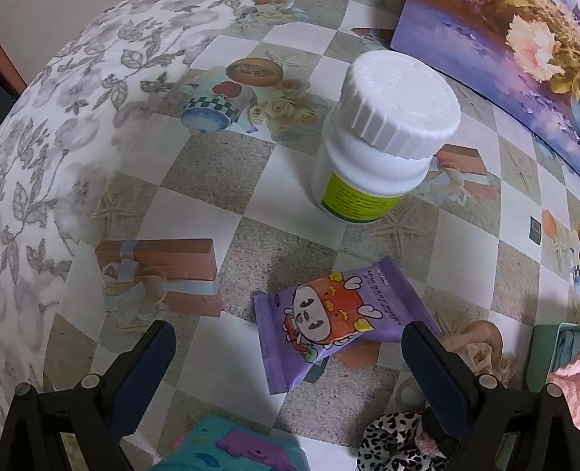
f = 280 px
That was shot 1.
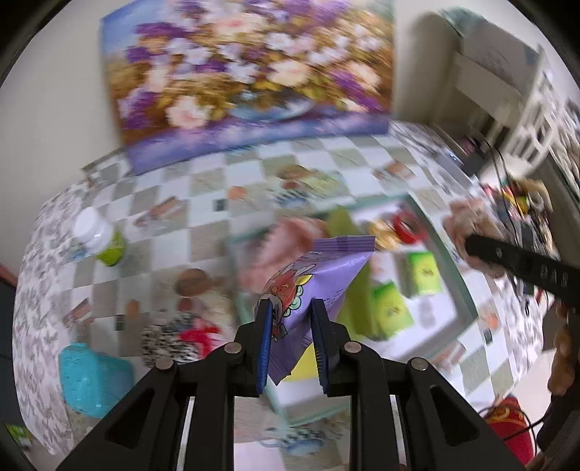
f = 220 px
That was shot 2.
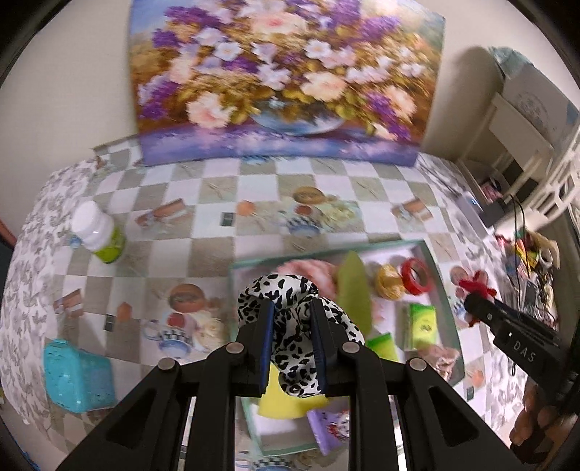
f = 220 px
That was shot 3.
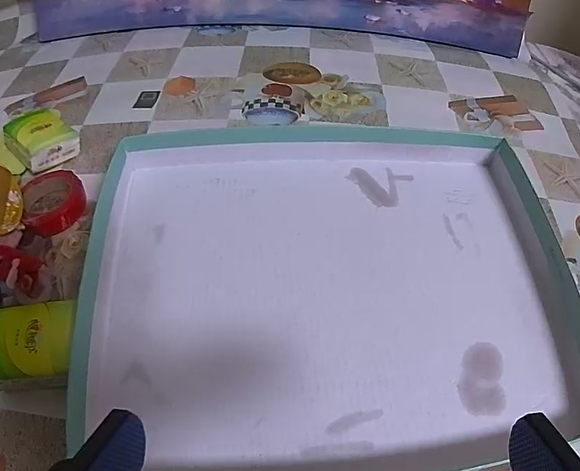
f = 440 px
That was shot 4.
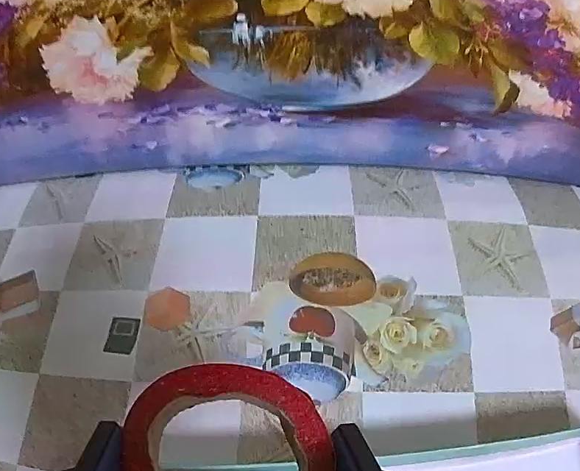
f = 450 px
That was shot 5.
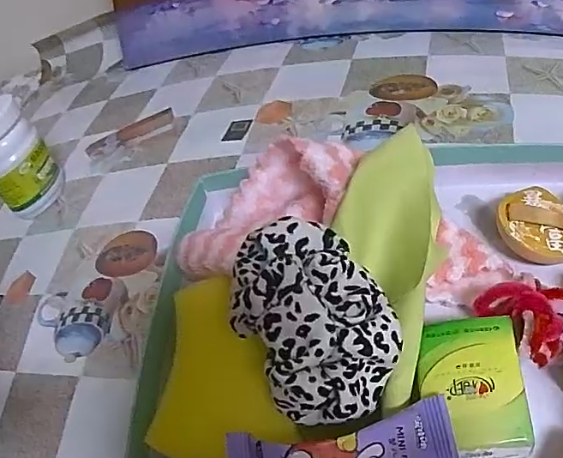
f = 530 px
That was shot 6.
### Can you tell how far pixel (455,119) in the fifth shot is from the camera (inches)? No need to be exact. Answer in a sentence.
Pixel (455,119) in the fifth shot sits about 12 inches away.

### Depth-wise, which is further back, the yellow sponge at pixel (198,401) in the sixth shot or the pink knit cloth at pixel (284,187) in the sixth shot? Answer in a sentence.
The pink knit cloth is deeper.

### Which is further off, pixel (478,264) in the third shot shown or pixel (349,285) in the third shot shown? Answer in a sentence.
My answer is pixel (478,264) in the third shot shown.

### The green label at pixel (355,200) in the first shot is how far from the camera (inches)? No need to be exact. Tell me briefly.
Around 5 inches.

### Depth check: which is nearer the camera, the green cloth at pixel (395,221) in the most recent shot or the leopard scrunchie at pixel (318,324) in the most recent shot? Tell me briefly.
The leopard scrunchie, I think.

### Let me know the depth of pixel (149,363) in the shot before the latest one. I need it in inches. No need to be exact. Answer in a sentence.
The depth is 10 inches.

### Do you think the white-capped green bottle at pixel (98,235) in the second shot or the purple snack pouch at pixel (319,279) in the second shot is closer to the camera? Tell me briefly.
The purple snack pouch, it seems.

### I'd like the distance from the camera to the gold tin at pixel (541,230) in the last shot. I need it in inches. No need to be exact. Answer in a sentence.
The camera is 10 inches from the gold tin at pixel (541,230) in the last shot.

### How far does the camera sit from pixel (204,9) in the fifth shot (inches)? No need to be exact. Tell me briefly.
Roughly 11 inches.

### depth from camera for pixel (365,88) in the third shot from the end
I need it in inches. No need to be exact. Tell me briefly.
Depth: 15 inches.

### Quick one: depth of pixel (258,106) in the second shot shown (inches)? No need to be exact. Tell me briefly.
Approximately 14 inches.

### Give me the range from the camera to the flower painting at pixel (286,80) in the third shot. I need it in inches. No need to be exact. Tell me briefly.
Estimated at 12 inches.

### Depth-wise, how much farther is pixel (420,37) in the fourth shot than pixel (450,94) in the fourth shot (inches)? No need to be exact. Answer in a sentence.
My estimate is 3 inches.

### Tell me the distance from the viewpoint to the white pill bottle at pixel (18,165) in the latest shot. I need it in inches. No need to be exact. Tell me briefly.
Roughly 16 inches from the viewpoint.

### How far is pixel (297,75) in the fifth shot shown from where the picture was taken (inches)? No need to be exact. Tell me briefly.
Estimated at 12 inches.

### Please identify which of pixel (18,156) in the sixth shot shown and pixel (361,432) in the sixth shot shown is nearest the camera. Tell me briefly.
Pixel (361,432) in the sixth shot shown.

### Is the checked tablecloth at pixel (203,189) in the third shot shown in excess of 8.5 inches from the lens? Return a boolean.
True

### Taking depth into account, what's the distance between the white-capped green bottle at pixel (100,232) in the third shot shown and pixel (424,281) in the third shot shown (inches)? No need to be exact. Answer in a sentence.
I get 18 inches.

